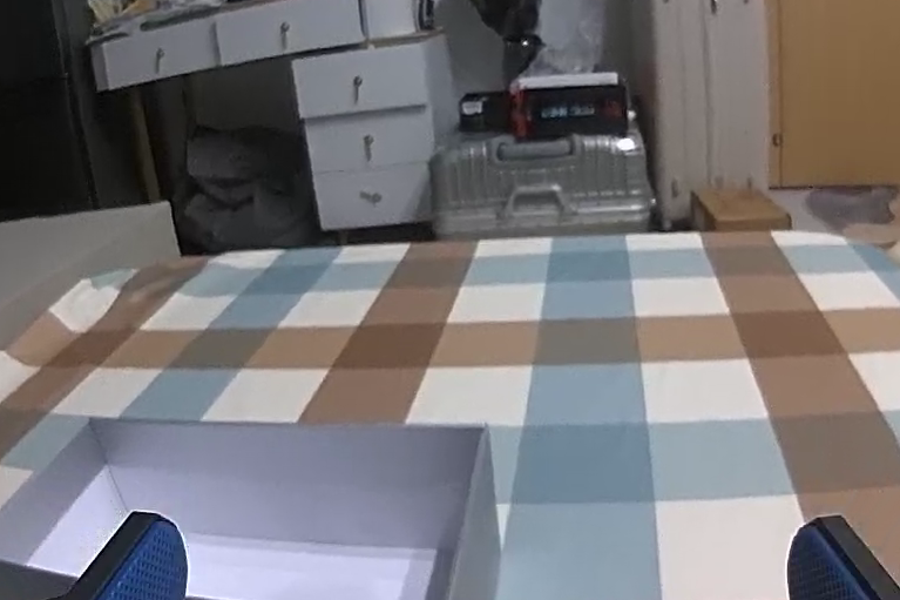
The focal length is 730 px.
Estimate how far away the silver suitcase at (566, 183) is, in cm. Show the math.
Real size ≈ 46.3 cm
Edges: (432, 188), (648, 181)
Size in pixels = √((648 − 432)² + (188 − 181)²) = 216 px
Depth = focal length × real size / size in pixels = 730 × 46.3 / 216 = 156.5 cm
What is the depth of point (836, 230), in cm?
179.5
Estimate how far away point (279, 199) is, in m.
1.99
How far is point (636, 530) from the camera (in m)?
0.29
